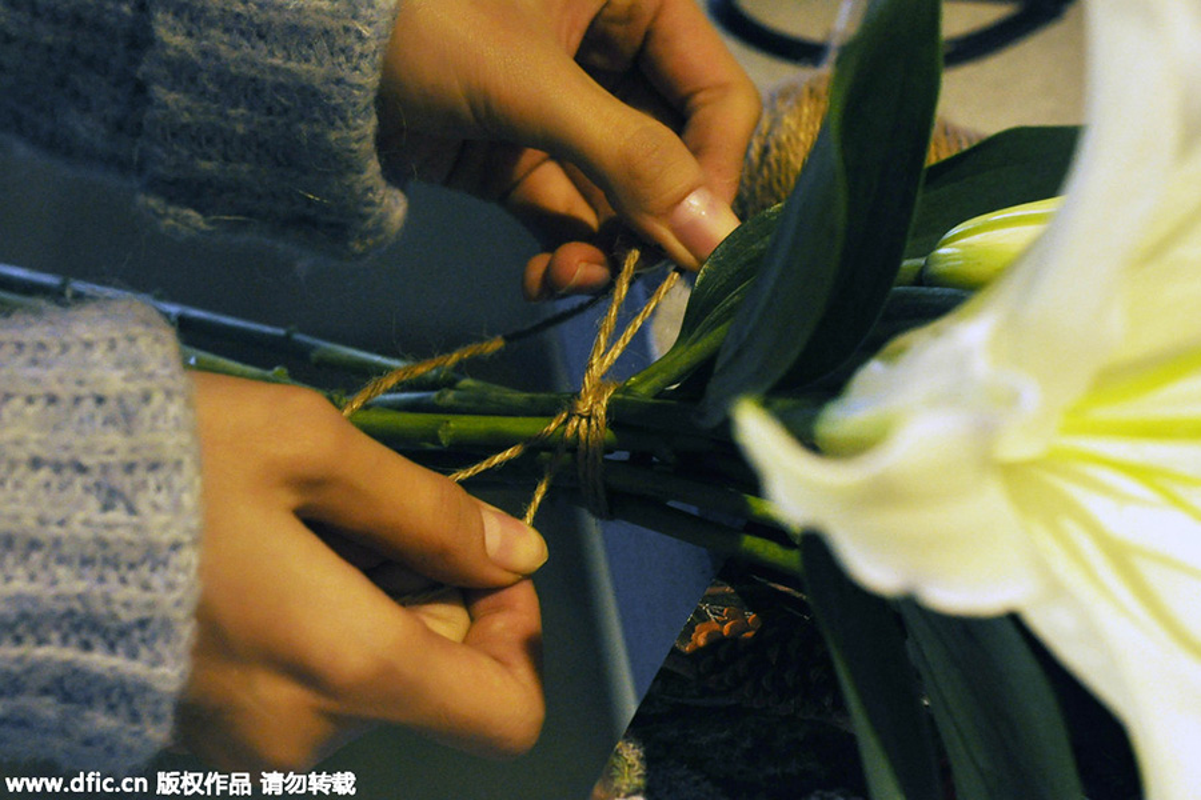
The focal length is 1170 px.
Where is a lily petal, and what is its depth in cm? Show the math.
Pixel: (906, 510)
Edges: (738, 432), (1040, 571)
Size in the image = sqrt((1040 - 738)^2 + (571 - 432)^2) = 332 px
True size: about 6.0 cm
Distance = focal length * true size / size in the image = 1170 * 6.0 / 332 = 21.1 cm
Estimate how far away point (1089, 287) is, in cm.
20.3
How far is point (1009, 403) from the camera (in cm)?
20.6
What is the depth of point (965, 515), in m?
0.214
